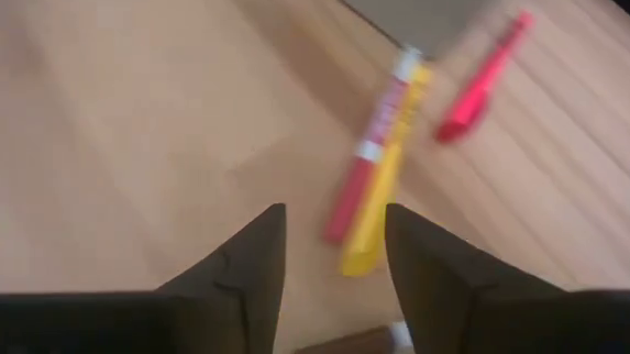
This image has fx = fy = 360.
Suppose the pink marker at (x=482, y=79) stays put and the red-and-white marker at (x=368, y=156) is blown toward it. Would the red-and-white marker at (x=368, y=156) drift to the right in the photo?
yes
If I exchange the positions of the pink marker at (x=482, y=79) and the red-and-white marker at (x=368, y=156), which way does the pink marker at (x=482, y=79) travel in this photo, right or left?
left
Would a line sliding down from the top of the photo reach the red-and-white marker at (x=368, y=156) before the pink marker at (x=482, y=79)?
no
